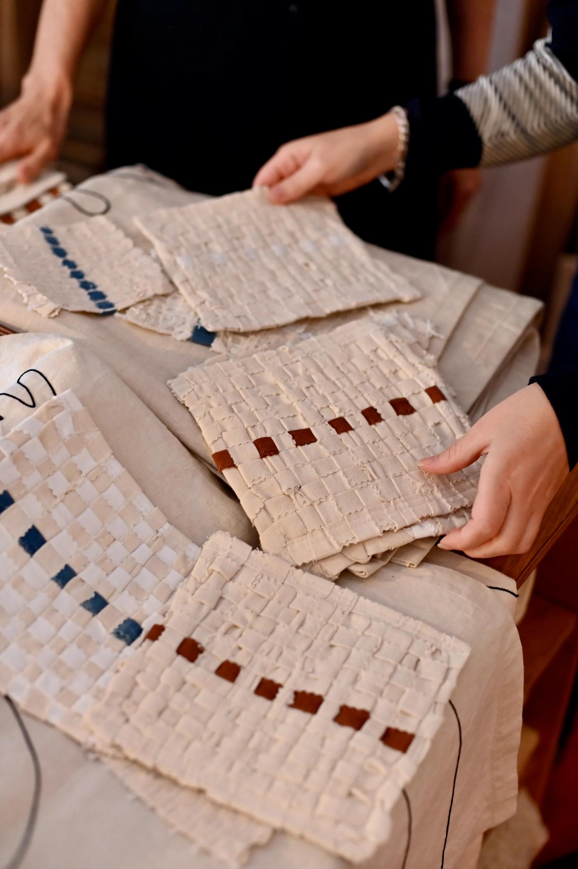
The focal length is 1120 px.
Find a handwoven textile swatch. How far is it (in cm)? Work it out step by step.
Position in the image: (283, 696)
Edge pixels: (126, 660), (431, 738)
Size in the image = √((431 - 126)² + (738 - 660)²) = 315 px
True size ≈ 15.9 cm
Depth = focal length · true size / size in the image = 1120 · 15.9 / 315 = 56.5 cm
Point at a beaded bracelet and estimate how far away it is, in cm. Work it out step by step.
Position in the image: (401, 150)
Edge pixels: (392, 192), (404, 109)
Size in the image = √((404 - 392)² + (192 - 109)²) = 84 px
True size ≈ 6.8 cm
Depth = focal length · true size / size in the image = 1120 · 6.8 / 84 = 90.7 cm
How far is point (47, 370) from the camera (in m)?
0.64
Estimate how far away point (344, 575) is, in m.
0.64
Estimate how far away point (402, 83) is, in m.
0.99
